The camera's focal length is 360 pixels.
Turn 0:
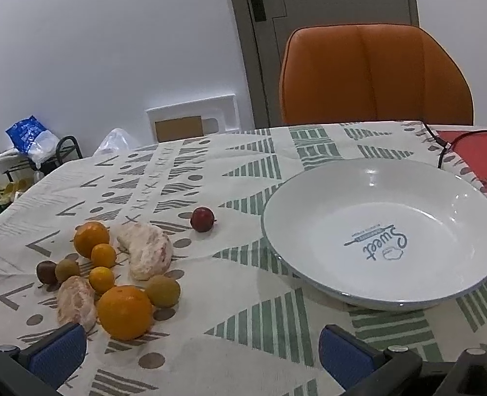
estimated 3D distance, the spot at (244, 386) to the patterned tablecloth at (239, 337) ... 42 mm.
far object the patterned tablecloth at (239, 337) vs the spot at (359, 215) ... The spot at (359, 215).
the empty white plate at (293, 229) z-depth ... 316 mm.
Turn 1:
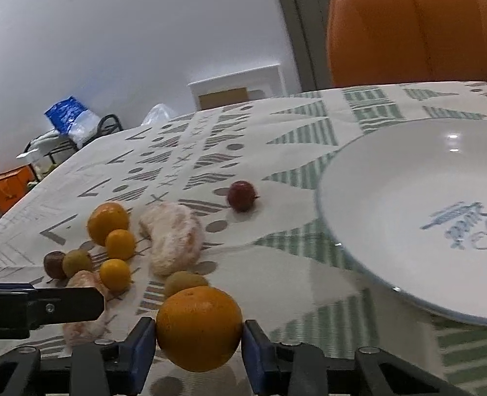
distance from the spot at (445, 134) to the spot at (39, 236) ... 407 mm.
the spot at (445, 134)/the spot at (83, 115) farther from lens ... The spot at (83, 115).
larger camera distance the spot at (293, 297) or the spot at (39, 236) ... The spot at (39, 236).
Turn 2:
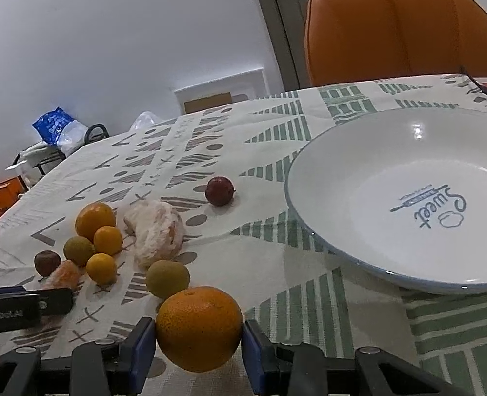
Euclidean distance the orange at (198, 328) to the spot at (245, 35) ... 1714 mm.
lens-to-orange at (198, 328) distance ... 126 mm.
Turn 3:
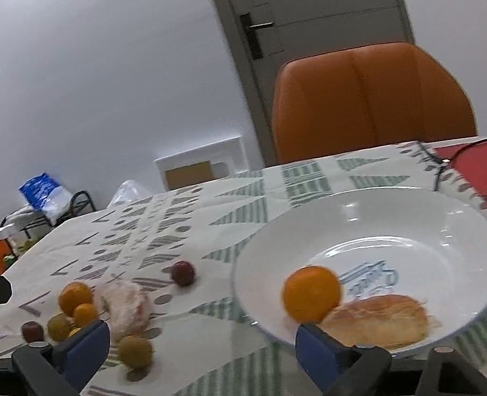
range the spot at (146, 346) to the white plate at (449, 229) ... 263 mm.
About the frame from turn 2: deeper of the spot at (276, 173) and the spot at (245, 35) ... The spot at (245, 35).
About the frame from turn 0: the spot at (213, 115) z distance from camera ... 1829 mm.
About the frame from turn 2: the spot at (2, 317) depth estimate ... 161 mm.
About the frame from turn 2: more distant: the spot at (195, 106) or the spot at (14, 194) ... The spot at (14, 194).
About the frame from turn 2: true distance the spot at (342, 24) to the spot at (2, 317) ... 757 mm.
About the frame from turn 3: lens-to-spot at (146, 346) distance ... 251 mm.
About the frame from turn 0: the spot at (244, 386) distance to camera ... 203 mm.
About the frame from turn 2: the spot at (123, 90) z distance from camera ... 1848 mm.
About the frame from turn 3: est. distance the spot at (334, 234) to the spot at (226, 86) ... 1530 mm.
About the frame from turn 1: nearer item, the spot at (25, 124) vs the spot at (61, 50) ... The spot at (61, 50).
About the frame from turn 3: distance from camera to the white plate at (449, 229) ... 271 mm.
